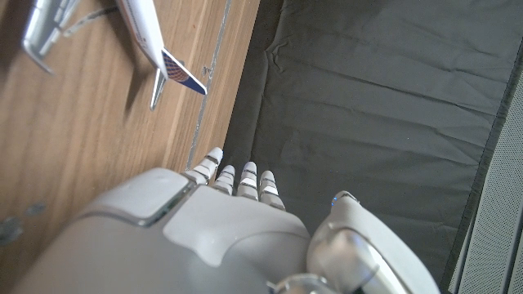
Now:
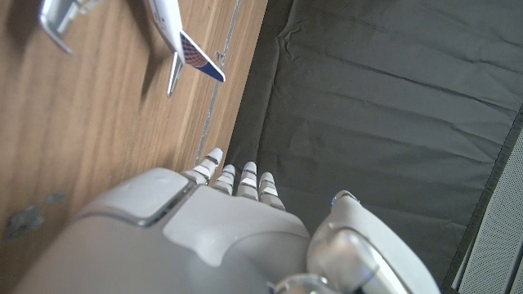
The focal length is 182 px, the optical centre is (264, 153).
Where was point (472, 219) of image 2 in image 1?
[462, 220]
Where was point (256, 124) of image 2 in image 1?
[247, 134]
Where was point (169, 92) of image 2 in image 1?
[152, 106]
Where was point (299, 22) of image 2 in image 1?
[286, 37]
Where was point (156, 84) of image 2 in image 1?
[141, 98]
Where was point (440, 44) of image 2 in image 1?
[418, 55]
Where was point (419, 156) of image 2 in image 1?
[407, 161]
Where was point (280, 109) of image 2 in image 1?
[271, 119]
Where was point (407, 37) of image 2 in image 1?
[388, 49]
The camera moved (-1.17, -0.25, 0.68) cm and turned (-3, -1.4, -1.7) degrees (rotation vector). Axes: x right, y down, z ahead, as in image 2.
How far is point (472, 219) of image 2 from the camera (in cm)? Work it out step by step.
In image 1: (462, 220)
Lens distortion: small
With the camera's turn undone = (462, 220) rotated by (3, 1.4, 1.7) degrees = (466, 217)
Parallax in x = 466 − 472 = -6 px, too small to triangulate
Depth by eye ≈ 60.2 cm
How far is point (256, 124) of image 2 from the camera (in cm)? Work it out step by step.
In image 1: (247, 134)
Lens distortion: small
With the camera's turn undone = (247, 134) rotated by (3, 1.4, 1.7) degrees = (252, 124)
Parallax in x = 252 − 256 = -4 px, too small to triangulate
Depth by eye ≈ 55.0 cm
